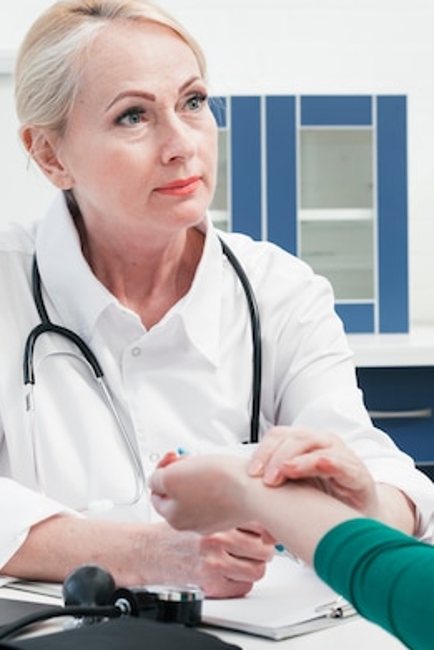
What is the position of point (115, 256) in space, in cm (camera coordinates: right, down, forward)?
(-13, -9, 160)

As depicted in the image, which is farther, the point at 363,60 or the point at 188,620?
the point at 363,60

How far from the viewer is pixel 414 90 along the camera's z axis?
339 centimetres

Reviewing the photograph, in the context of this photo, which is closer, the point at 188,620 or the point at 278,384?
the point at 188,620

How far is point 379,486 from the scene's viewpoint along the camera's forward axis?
128cm

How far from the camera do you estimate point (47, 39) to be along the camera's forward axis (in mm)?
1559

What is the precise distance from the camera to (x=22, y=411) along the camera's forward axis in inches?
57.3

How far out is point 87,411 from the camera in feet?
4.84

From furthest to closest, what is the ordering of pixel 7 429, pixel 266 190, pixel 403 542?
pixel 266 190 → pixel 7 429 → pixel 403 542

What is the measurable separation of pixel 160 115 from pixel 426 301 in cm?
203

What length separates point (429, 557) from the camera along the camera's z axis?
0.82m

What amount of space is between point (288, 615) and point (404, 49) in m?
2.60

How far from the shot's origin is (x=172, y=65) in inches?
59.7

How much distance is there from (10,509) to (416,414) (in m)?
1.63

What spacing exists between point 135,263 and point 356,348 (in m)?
1.17

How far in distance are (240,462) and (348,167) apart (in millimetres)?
2143

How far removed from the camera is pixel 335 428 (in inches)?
56.6

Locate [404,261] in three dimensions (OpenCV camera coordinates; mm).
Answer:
(470, -158, 3062)

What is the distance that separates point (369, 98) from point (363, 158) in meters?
0.15

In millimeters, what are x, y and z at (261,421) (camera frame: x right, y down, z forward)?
(57, 123, 1573)

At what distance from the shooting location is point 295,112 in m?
3.02

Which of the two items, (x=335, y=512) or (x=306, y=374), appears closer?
(x=335, y=512)

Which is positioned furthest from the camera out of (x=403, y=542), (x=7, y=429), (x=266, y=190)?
(x=266, y=190)
